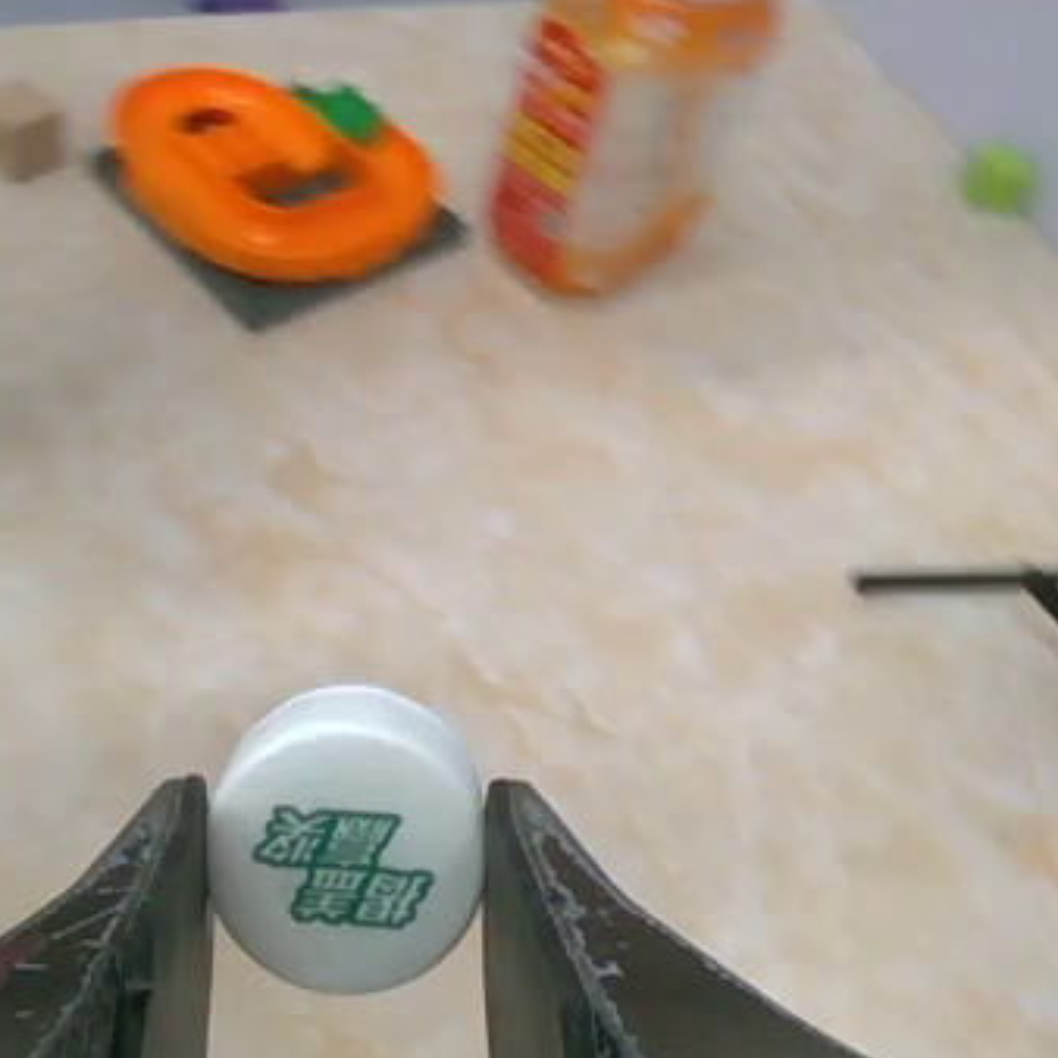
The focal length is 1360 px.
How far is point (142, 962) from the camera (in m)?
0.094
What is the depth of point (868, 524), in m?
0.577
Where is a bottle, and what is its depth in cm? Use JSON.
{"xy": [652, 32], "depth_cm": 51.3}
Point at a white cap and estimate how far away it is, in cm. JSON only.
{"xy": [349, 793], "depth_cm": 13.5}
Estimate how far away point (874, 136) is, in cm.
76.4
